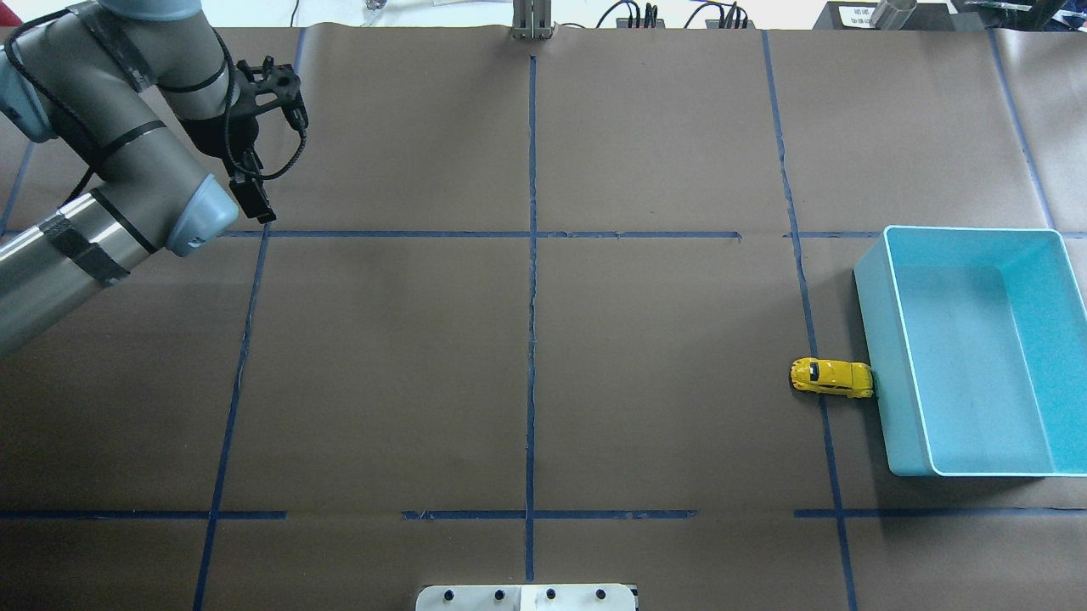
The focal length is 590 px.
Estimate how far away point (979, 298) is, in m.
0.86
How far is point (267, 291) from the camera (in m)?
0.86
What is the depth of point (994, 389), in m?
0.82
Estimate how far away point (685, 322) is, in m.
0.85
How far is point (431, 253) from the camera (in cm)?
89.0
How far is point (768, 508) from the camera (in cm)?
76.2
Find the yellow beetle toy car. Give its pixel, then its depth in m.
(816, 375), 0.791 m
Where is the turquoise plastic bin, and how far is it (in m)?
(977, 337), 0.837 m
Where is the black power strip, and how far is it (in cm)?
(739, 19), 112.8 cm
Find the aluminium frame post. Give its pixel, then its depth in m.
(531, 19), 0.990 m
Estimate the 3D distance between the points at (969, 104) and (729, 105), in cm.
39.8
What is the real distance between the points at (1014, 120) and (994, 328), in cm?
38.7
